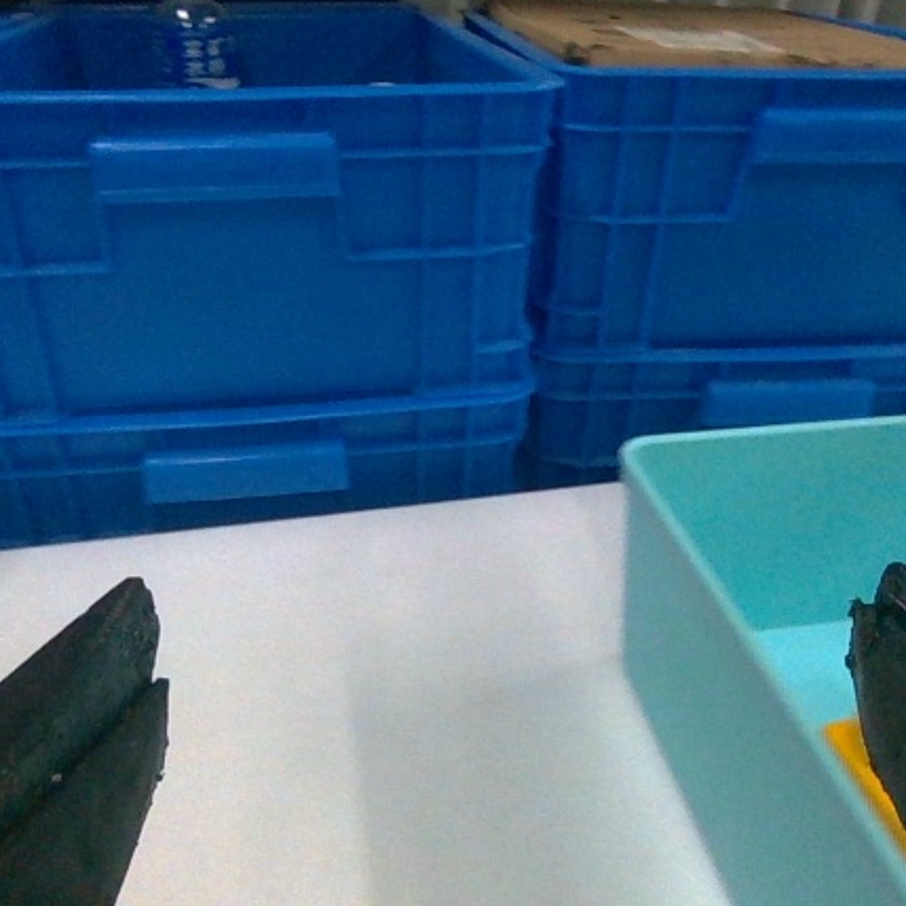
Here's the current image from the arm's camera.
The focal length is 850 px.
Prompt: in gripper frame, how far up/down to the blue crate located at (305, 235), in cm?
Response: down 5.9

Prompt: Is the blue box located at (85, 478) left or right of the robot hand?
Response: left

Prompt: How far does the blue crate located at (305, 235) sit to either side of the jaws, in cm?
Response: left 6.9

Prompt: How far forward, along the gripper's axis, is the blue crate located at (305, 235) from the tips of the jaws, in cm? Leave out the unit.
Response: 31.7

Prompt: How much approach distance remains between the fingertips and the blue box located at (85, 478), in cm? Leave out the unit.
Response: 29.8

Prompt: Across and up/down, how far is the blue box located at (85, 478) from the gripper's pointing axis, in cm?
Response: left 19.2 / down 18.5

